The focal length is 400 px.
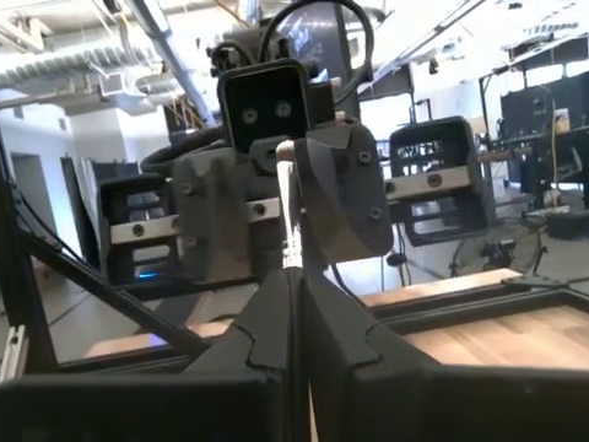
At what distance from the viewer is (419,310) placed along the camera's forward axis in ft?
1.99

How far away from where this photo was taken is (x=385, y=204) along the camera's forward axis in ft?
0.58

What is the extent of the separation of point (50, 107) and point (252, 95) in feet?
17.58

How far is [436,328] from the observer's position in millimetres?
561

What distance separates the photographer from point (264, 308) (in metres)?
0.08

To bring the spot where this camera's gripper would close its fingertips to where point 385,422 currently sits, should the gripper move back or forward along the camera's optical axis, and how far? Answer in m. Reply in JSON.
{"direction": "back", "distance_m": 0.057}

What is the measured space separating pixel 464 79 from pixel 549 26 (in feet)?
3.31

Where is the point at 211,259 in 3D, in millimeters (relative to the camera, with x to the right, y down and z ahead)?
(-38, 18, 179)

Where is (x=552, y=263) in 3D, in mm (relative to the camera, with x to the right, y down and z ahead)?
(1926, 319, 3185)

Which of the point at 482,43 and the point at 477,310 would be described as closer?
the point at 477,310

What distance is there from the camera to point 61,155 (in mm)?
4536

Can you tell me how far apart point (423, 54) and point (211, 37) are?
2540mm

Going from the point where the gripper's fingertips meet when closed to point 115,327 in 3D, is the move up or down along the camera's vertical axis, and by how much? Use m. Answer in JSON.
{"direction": "down", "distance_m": 0.828}

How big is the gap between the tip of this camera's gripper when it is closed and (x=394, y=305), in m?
0.55

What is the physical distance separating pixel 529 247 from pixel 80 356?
8.984 feet

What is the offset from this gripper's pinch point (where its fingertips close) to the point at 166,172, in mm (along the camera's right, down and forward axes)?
(-66, -44, 91)

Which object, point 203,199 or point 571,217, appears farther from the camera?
point 571,217

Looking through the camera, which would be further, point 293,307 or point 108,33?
point 108,33

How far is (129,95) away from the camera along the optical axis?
4.68m

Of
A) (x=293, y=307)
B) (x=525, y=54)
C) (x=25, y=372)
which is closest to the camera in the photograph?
(x=293, y=307)

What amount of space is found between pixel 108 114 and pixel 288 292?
5327 millimetres

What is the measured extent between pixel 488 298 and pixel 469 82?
4917 mm

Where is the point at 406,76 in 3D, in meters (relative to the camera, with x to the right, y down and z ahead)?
(1.328, -1.726, 4.932)

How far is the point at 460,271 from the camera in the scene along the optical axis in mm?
2688

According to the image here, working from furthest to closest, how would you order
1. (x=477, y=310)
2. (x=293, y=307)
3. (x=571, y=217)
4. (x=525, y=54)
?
(x=525, y=54)
(x=571, y=217)
(x=477, y=310)
(x=293, y=307)

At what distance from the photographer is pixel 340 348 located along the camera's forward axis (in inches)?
2.71

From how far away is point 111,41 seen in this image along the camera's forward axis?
12.959ft
